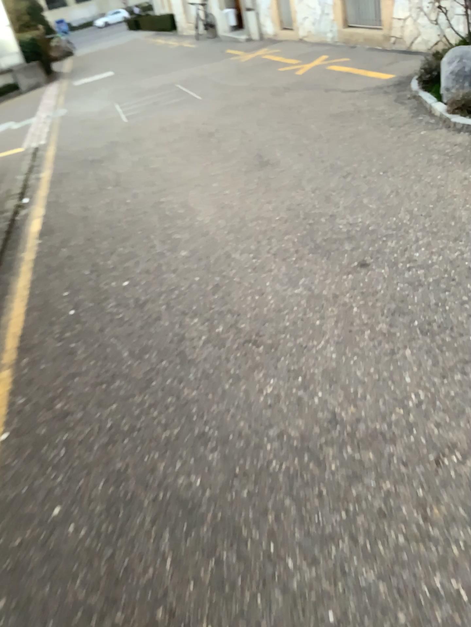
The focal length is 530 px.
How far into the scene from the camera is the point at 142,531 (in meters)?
1.60

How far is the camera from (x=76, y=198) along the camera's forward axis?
4855mm

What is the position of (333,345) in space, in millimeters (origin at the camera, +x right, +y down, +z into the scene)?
(403, 157, 2131)

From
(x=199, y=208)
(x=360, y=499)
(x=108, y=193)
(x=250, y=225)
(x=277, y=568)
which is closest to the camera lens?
(x=277, y=568)

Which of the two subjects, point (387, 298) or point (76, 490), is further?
point (387, 298)

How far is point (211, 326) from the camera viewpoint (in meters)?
2.48

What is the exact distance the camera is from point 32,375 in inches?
99.0

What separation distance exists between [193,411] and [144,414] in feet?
0.68

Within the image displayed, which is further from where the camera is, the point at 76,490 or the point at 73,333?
the point at 73,333

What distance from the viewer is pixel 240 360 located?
2.20 meters

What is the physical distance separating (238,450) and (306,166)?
2.85 metres

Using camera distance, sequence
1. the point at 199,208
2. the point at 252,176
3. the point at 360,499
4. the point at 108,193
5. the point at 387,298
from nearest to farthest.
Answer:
the point at 360,499 → the point at 387,298 → the point at 199,208 → the point at 252,176 → the point at 108,193

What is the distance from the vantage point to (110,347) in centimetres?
255

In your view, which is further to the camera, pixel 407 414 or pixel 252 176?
pixel 252 176

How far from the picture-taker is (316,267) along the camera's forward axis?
270cm

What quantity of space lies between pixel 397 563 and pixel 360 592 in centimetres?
12

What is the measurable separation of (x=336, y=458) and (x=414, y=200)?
1974 millimetres

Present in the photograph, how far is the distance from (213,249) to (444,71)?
8.44ft

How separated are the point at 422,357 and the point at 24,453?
1556 mm

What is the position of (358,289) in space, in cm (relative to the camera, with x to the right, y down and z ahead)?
(57, -8, 243)

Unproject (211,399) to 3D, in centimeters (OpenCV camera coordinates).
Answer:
(-9, 36, 204)

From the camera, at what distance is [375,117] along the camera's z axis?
4855mm

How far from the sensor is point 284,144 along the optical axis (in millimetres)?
4738
